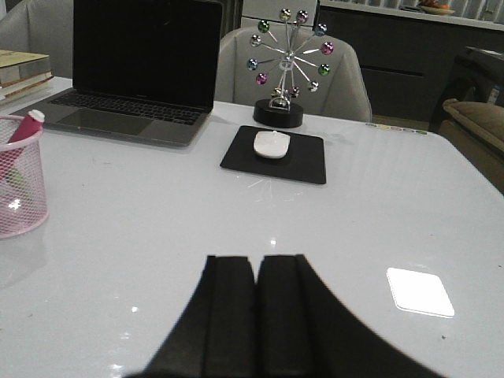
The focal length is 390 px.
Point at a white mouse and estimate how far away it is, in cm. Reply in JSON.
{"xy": [270, 143], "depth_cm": 64.1}
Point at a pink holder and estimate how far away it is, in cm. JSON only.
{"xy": [24, 204], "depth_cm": 38.8}
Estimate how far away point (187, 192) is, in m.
0.513
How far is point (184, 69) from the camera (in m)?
0.796
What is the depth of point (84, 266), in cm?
36.8
